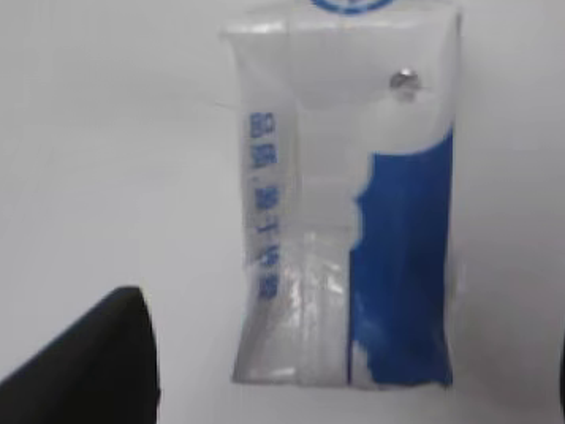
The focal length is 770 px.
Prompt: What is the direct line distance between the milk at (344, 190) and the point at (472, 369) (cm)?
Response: 12.7

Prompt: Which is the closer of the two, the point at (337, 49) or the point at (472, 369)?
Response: point at (337, 49)

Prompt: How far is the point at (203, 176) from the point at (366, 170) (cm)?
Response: 10.9

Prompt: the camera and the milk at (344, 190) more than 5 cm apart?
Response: Yep.

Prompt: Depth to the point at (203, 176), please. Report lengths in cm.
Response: 21.9

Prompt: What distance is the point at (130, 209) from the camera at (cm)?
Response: 22.4

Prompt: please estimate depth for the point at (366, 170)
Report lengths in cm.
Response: 11.5

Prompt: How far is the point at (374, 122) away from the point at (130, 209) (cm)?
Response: 12.5

